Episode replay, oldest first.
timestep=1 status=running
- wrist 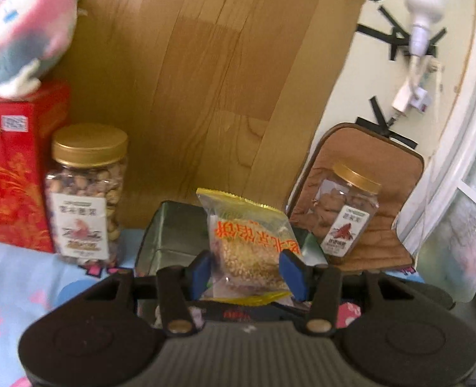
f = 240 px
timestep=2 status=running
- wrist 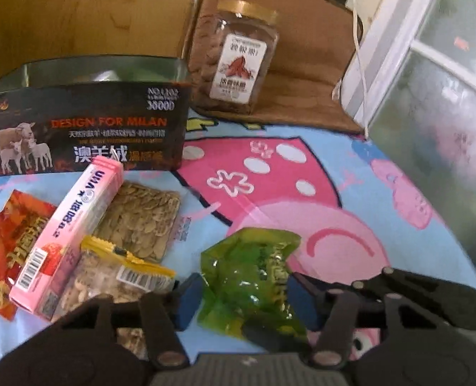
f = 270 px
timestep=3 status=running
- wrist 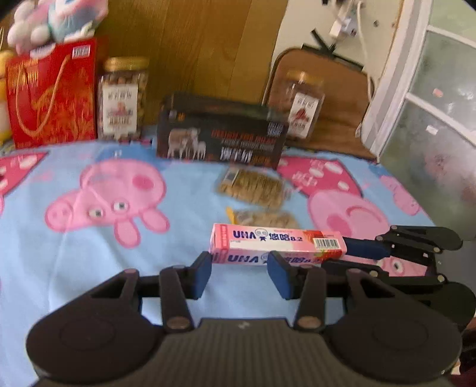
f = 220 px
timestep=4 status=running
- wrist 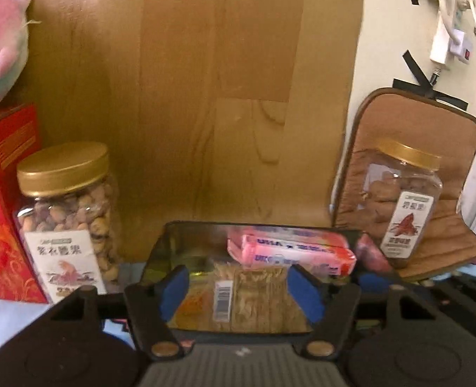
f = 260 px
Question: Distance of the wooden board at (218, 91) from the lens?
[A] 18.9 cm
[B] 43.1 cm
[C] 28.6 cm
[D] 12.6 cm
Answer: [C]

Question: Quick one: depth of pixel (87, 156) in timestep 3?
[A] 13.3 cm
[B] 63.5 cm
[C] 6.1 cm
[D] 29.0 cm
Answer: [D]

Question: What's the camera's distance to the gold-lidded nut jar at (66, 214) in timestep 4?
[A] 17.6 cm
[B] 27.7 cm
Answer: [A]

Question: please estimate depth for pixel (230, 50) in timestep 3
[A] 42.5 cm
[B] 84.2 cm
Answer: [A]

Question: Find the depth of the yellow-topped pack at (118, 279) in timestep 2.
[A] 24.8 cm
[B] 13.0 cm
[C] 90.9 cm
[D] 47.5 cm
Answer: [B]

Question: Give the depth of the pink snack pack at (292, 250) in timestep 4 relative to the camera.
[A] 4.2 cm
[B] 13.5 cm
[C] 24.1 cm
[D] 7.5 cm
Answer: [C]

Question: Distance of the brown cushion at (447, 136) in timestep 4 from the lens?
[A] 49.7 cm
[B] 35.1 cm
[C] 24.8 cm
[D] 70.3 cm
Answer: [B]

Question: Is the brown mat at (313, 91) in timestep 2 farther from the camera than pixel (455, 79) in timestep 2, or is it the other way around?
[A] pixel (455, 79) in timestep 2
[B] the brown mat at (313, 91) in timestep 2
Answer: [B]

